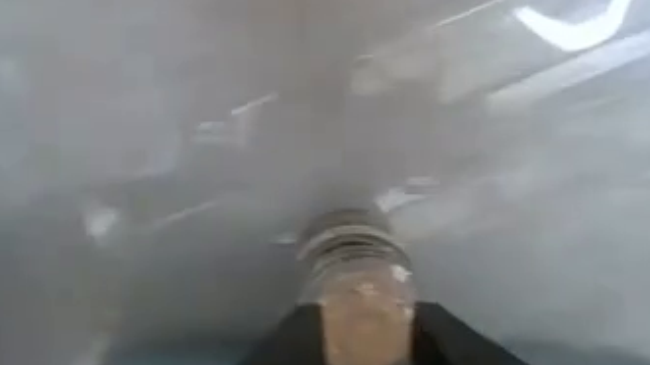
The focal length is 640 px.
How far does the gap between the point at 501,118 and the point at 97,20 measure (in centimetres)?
14.4

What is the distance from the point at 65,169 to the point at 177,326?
0.071 meters

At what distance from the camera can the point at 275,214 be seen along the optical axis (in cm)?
23.2

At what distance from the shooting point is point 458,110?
0.745 ft

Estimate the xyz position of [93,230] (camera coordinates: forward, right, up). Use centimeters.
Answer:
(23.1, -8.5, -1.8)

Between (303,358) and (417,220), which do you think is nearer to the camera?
(303,358)

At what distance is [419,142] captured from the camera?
22.9 cm

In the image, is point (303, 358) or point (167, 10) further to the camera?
point (167, 10)

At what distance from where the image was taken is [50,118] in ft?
0.732

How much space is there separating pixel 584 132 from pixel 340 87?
0.089m

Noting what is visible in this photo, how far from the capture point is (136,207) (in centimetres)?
23.0

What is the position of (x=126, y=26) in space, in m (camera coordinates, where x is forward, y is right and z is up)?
(0.219, -0.068, 0.053)

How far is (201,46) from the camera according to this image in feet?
0.724

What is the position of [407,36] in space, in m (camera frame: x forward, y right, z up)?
(0.222, 0.028, 0.050)

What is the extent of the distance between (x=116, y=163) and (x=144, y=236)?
0.092 feet

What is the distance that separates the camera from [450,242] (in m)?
0.236

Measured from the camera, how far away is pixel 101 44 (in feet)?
0.720

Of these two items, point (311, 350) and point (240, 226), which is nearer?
point (311, 350)

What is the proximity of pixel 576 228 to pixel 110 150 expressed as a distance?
0.563ft

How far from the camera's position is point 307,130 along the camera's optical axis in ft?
0.744

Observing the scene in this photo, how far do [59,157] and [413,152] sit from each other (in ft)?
0.414
